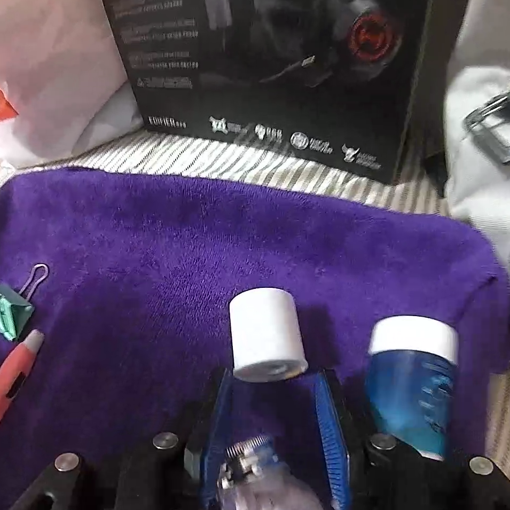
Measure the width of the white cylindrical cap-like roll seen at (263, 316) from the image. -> 26 millimetres
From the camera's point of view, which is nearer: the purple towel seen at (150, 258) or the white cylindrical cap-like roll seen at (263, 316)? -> the white cylindrical cap-like roll
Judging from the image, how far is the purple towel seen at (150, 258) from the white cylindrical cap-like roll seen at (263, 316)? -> 87 millimetres
